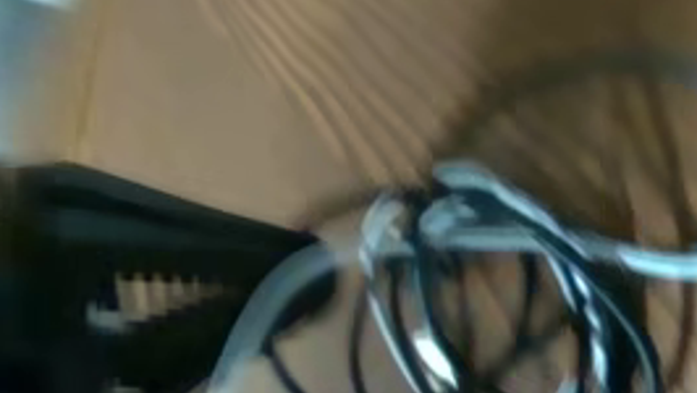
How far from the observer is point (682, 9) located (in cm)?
21.9

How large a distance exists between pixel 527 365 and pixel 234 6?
30.7cm

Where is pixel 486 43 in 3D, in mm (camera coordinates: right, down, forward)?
(48, -53, 290)

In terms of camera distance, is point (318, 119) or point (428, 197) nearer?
point (428, 197)

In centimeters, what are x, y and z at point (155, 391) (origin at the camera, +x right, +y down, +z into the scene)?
(-4.8, 4.9, 21.7)

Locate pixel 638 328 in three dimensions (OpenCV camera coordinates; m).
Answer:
(0.078, 0.036, 0.222)

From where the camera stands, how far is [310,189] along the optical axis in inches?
15.65

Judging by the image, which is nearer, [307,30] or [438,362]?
[438,362]

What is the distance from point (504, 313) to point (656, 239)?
2.60 inches

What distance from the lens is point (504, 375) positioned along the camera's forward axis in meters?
0.270

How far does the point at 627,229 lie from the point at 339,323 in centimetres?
16.4

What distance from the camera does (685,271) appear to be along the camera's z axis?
0.212 metres

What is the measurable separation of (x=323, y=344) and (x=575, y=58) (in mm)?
183

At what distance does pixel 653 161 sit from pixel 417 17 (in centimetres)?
13.4

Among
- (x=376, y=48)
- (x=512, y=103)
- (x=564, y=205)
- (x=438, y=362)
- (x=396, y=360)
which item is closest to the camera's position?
(x=564, y=205)

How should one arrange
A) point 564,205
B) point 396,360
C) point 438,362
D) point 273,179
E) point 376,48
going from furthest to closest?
point 273,179
point 376,48
point 396,360
point 438,362
point 564,205

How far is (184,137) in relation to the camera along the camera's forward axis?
1.814 feet

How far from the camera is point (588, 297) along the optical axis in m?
0.231

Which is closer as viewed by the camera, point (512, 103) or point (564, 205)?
point (564, 205)

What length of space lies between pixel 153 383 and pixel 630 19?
16.1 cm

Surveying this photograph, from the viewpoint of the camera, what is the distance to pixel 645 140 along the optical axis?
0.743ft

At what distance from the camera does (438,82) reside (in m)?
0.314

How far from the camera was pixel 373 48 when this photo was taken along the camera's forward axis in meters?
0.356
